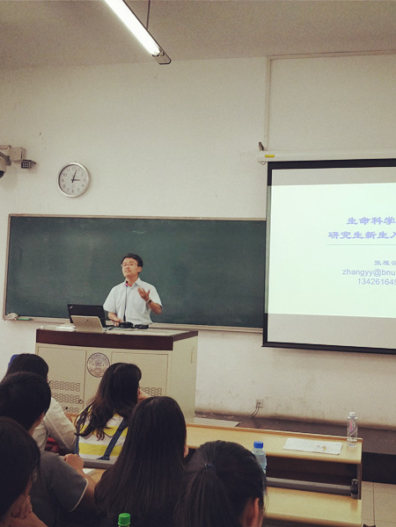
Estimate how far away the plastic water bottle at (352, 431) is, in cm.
312.8
